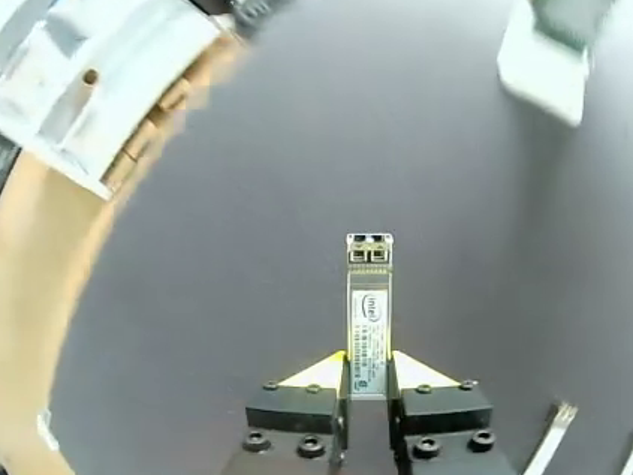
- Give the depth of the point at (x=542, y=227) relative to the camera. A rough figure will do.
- Along the camera's viewing axis, the point at (x=542, y=227) is 0.17 m out.
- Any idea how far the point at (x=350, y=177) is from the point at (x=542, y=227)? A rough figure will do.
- The point at (x=542, y=227) lies at a distance from the point at (x=350, y=177) of about 0.13 m.
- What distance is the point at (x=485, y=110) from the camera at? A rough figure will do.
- The point at (x=485, y=110) lies at roughly 0.20 m from the camera.
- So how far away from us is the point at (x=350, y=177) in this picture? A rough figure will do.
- Seen from the camera, the point at (x=350, y=177) lies at a depth of 0.20 m.
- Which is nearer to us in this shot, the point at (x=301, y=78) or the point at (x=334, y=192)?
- Of the point at (x=301, y=78) and the point at (x=334, y=192), the lower depth value goes to the point at (x=334, y=192).
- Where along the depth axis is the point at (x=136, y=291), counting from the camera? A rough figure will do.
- The range from the camera to the point at (x=136, y=291) is 0.21 m.
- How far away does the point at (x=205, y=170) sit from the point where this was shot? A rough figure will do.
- The scene depth at the point at (x=205, y=170) is 0.23 m.
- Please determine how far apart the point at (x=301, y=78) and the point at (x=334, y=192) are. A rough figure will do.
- Going straight from the point at (x=301, y=78) to the point at (x=334, y=192) covers 0.11 m.
